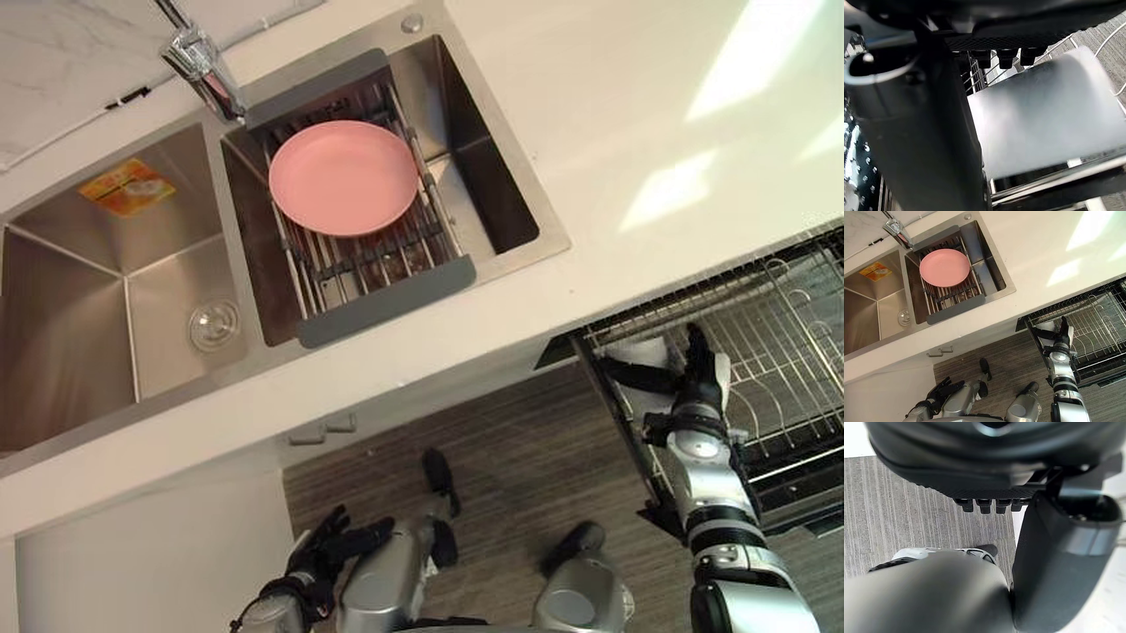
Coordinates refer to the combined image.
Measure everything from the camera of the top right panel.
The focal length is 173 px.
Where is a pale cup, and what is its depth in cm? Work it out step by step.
Pixel: (1051, 114)
Edge pixels: (1036, 65), (1062, 162)
Apparent size = sqrt((1062 - 1036)**2 + (162 - 65)**2) = 100 px
Actual size ~ 6.7 cm
Depth = focal length * actual size / apparent size = 173 * 6.7 / 100 = 11.6 cm
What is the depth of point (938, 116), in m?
0.05
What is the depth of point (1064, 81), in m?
0.11
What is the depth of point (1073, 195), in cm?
14.1
